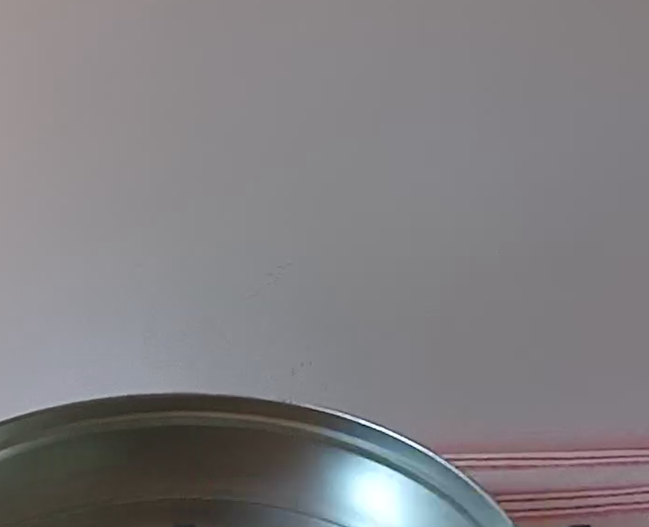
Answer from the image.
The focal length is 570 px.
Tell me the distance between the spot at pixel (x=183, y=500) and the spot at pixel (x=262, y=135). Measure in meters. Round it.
I'd say 0.20m.

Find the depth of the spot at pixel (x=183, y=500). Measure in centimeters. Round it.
I'd say 26cm.

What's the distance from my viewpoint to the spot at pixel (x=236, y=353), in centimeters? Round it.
Depth: 34cm.

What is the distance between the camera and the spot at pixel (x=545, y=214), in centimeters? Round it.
Somewhere near 32cm.

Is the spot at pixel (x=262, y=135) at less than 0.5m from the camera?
Yes

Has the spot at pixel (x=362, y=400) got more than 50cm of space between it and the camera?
No

